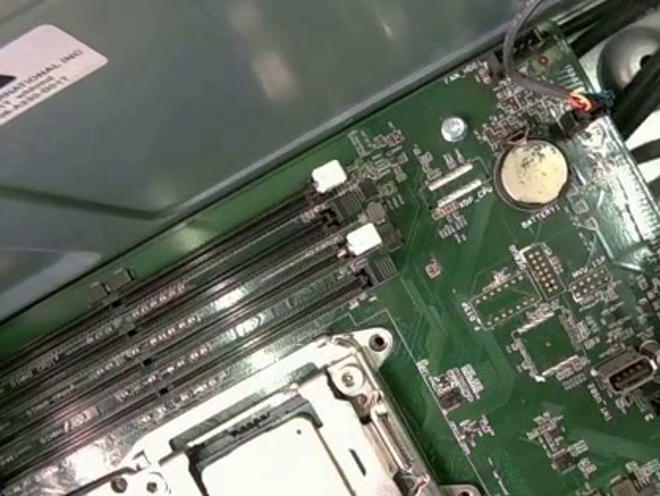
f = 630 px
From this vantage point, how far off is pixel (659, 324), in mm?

182 millimeters

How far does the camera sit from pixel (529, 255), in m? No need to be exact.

0.19 meters

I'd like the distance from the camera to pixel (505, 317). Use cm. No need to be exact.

19 centimeters

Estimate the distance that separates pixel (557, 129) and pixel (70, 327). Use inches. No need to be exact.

6 inches

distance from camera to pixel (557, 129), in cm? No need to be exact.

19 centimeters

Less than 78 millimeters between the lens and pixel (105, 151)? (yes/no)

no

